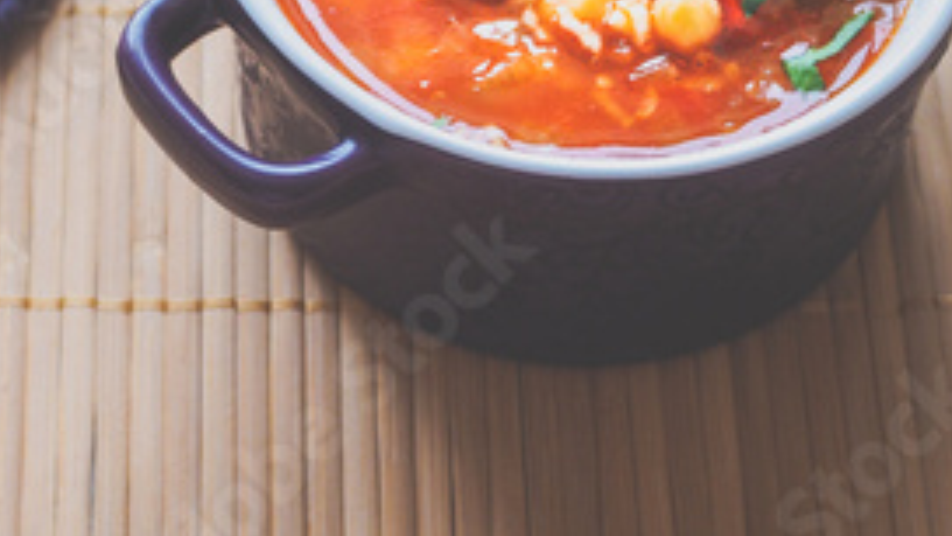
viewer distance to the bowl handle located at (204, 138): 0.391 m
